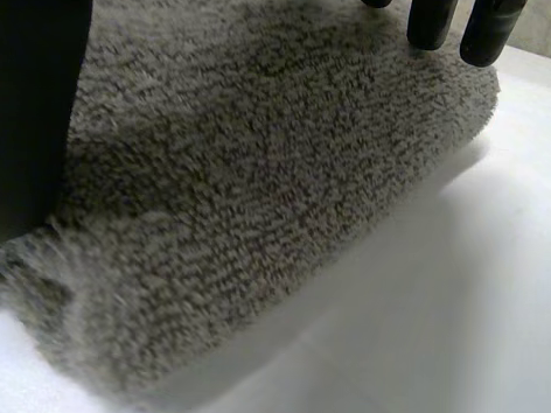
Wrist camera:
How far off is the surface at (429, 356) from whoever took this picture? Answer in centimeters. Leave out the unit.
13.9
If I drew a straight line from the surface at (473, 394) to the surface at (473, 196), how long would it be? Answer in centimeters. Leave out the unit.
10.7
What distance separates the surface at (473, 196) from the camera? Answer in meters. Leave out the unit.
0.212
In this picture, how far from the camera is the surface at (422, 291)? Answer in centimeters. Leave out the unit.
16.0
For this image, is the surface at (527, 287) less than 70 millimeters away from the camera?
No.
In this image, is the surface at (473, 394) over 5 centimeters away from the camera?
Yes.
